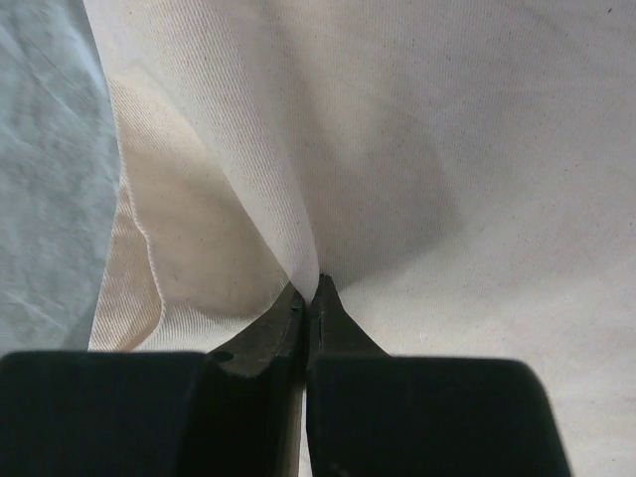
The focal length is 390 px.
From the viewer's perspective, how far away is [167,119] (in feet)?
0.391

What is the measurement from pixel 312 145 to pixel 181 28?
48mm

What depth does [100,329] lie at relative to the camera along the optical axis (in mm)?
150

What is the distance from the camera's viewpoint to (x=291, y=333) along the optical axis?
0.290 ft

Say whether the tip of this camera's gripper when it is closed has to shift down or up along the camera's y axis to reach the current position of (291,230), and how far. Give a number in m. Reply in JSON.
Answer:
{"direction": "up", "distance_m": 0.021}

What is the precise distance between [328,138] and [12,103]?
0.103 meters

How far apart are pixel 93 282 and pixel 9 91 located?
74 millimetres

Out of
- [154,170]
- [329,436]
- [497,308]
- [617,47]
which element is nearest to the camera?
[329,436]

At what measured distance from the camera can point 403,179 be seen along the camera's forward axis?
0.414ft

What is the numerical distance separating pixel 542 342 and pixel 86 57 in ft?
0.621

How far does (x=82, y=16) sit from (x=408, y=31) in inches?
3.63

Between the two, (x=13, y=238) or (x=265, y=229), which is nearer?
(x=265, y=229)

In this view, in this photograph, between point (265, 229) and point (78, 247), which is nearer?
point (265, 229)

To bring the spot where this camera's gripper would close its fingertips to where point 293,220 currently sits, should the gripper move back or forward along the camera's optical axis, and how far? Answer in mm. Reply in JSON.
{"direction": "back", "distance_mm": 23}

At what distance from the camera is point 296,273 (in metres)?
0.132

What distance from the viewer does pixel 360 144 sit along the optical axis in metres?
0.121

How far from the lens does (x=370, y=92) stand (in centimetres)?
11.4

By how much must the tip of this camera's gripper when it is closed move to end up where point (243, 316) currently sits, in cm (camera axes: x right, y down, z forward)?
(-2.6, 1.2, 0.1)

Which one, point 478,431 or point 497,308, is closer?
point 478,431

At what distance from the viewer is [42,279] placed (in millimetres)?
161

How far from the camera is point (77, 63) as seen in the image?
117 mm

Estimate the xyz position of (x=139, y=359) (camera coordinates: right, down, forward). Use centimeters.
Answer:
(-1.6, 1.1, 3.3)

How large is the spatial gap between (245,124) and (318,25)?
34mm

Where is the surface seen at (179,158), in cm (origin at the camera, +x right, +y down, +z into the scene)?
(-4.7, -2.5, 12.5)

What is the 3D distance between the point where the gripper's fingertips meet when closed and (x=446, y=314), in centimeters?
5.3

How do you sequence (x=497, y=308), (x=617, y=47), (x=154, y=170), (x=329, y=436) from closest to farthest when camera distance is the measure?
(x=329, y=436) < (x=617, y=47) < (x=154, y=170) < (x=497, y=308)

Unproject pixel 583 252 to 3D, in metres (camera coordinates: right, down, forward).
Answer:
(0.090, 0.006, 0.134)
